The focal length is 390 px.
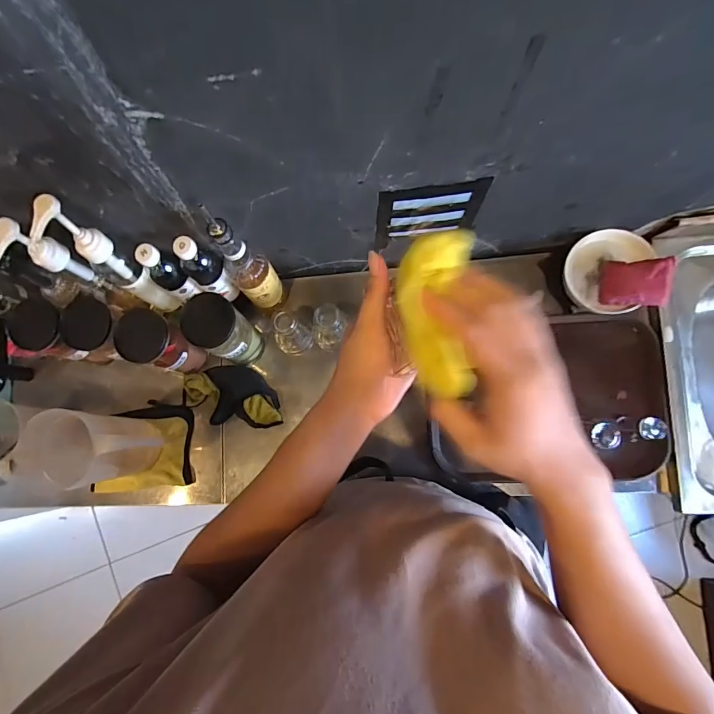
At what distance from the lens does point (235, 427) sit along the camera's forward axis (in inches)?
29.96

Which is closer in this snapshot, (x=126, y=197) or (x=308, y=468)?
(x=308, y=468)

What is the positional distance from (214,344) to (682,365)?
80.1 centimetres

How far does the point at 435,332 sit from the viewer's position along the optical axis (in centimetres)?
28.3

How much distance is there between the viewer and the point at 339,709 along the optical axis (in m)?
0.17

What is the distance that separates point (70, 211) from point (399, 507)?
58.1 cm

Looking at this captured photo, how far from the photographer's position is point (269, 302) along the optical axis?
74.3cm

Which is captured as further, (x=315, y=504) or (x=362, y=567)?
(x=315, y=504)

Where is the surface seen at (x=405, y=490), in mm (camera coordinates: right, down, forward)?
(52, 154, 434)

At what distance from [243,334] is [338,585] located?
509mm

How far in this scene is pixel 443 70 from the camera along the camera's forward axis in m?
0.40

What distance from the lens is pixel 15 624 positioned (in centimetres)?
136.9

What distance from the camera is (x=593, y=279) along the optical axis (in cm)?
73.3

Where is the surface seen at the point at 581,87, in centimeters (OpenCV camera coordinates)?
(21.7, -26.2, 43.6)

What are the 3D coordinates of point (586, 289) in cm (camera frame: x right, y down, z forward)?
(39.1, -11.2, 73.2)

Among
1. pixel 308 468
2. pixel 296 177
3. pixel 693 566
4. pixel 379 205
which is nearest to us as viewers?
pixel 308 468

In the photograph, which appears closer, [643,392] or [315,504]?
[315,504]

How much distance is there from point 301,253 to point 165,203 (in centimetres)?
24.5

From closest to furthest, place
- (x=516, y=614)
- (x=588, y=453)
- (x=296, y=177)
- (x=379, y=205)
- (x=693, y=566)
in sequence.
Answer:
(x=516, y=614)
(x=588, y=453)
(x=296, y=177)
(x=379, y=205)
(x=693, y=566)

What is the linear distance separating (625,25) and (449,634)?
51.0 cm

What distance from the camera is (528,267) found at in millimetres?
785

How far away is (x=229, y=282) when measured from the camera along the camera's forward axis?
2.304ft

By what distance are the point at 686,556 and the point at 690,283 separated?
1.05 meters
